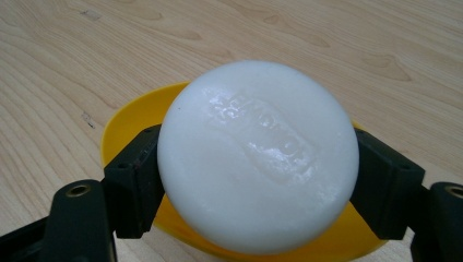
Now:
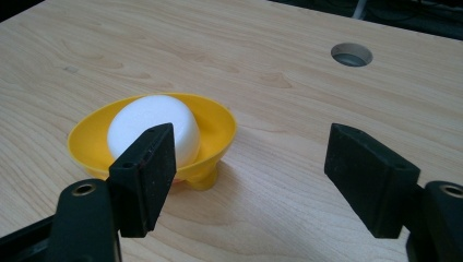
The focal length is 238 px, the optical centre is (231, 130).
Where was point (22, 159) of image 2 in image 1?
[23, 142]
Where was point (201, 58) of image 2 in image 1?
[273, 18]
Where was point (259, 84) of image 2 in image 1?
[361, 70]
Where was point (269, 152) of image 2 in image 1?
hidden
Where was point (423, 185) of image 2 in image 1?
out of view
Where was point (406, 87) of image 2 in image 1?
out of view
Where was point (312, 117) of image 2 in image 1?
[449, 134]
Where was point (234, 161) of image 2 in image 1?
hidden
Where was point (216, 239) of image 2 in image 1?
out of view
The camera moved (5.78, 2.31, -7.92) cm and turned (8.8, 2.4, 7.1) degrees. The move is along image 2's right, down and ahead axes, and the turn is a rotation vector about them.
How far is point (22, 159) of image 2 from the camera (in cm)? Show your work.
Match in image 1: (23, 142)
Lens distortion: small
With the camera's turn undone = (23, 142) rotated by (-8.8, -2.4, -7.1) degrees = (4, 209)
Parallax in y = 209 - 159 = 50 px
Pixels from centre = 209 - 130 = 79 px
Depth = (focal length * move down - pixels from centre * move ahead) / parallax = (238 * 2.31 - 79 * (-7.92)) / 50 = (549.78 - (-625.68)) / 50 = 1175.46 / 50 = 23.5 cm
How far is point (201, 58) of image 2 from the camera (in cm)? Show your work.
Match in image 1: (273, 18)
Lens distortion: small
With the camera's turn undone = (273, 18) rotated by (-8.8, -2.4, -7.1) degrees = (250, 57)
Parallax in x = 250 - 201 = 49 px
Pixels from centre = 250 - 231 = 19 px
Depth = (focal length * move right - pixels from centre * move ahead) / parallax = (238 * 5.78 - 19 * (-7.92)) / 49 = (1375.64 - (-150.48)) / 49 = 1526.12 / 49 = 31.1 cm
